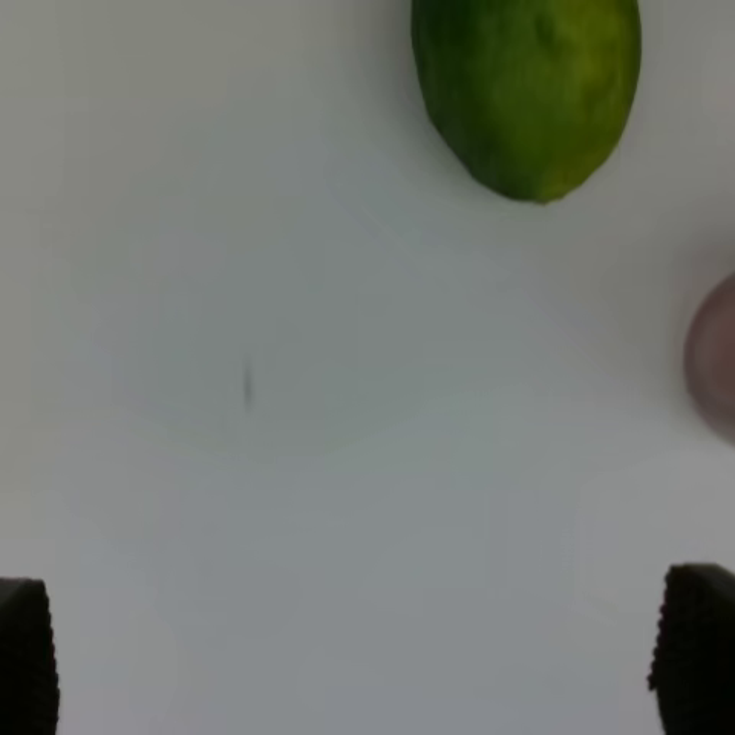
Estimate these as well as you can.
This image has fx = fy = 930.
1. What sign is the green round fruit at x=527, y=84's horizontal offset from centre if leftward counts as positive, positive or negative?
negative
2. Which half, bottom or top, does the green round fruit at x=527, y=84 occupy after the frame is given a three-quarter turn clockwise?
top
